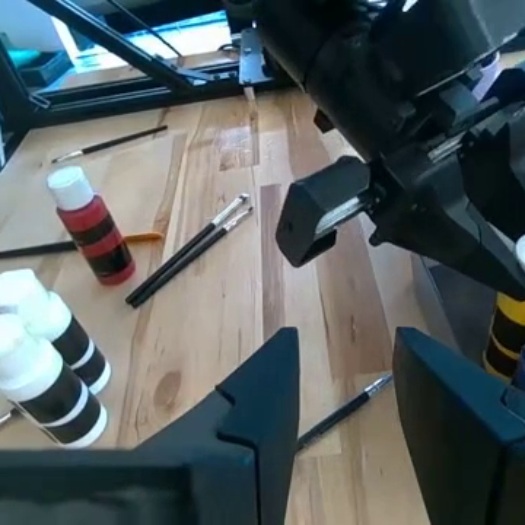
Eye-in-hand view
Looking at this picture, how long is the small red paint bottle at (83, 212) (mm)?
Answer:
99 millimeters
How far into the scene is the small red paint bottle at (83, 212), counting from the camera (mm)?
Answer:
342 millimeters
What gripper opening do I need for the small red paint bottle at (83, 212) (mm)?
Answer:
33 millimeters
